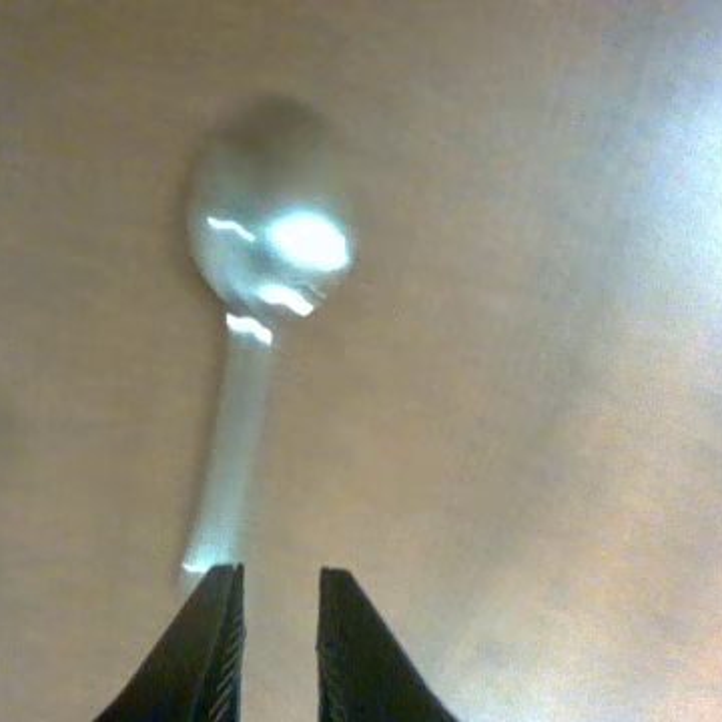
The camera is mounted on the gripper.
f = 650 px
Operator: how should the end effector move to reach the shiny metal spoon, relative to itself
Robot: Left: 0.3 centimetres; up: 2.0 centimetres; forward: 14.0 centimetres
